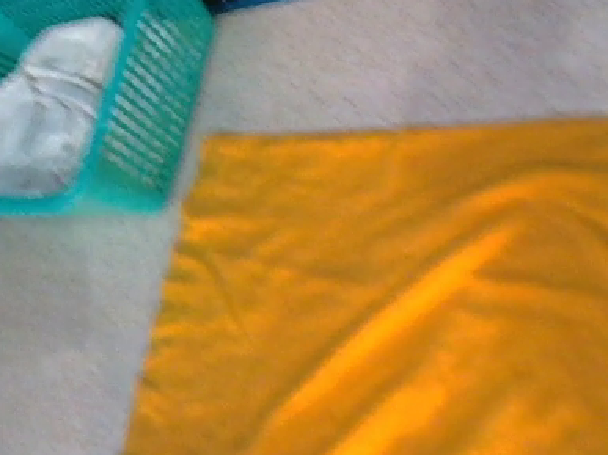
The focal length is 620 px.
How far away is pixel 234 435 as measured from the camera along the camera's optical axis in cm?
42.1

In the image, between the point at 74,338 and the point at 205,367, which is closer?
the point at 205,367

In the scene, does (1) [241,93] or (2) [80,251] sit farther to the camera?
(2) [80,251]

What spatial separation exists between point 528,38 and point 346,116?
14.0cm

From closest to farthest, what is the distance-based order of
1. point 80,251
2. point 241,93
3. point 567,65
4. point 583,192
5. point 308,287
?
point 583,192, point 567,65, point 308,287, point 241,93, point 80,251

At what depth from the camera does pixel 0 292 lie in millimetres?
661

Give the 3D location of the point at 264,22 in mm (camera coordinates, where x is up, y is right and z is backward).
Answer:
(178, -33, -562)

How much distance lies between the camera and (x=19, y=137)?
646mm

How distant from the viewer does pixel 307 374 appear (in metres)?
0.404

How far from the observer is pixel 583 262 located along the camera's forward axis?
32.4 centimetres

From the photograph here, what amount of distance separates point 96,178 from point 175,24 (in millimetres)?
158

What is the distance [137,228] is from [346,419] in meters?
0.284

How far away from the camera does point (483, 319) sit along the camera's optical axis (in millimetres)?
347

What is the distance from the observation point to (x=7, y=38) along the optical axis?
734 millimetres

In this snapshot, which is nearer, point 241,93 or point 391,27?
point 391,27

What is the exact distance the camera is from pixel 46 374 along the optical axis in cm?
57.2

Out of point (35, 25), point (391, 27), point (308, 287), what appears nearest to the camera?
point (308, 287)

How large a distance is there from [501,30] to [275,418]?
0.301 m

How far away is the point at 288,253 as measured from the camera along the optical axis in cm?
44.9

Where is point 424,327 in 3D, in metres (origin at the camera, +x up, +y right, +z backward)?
(-0.061, 0.074, -0.367)

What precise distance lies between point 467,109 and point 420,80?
0.047m

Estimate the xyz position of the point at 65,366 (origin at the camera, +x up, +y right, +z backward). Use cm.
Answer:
(-12.5, -21.1, -56.0)

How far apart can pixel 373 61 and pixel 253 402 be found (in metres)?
0.265
